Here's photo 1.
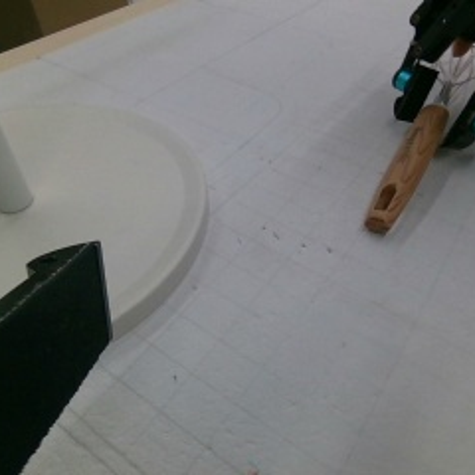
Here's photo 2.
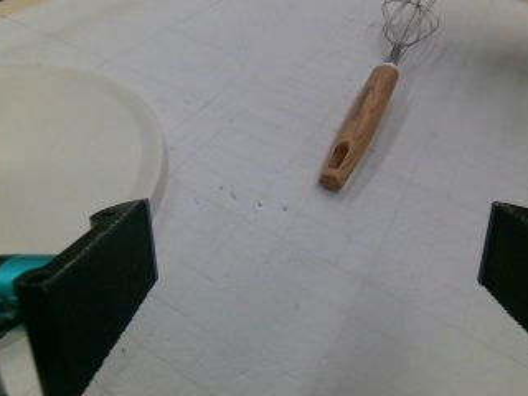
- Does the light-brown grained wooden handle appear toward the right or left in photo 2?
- Right.
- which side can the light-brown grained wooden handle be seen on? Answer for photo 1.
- Right.
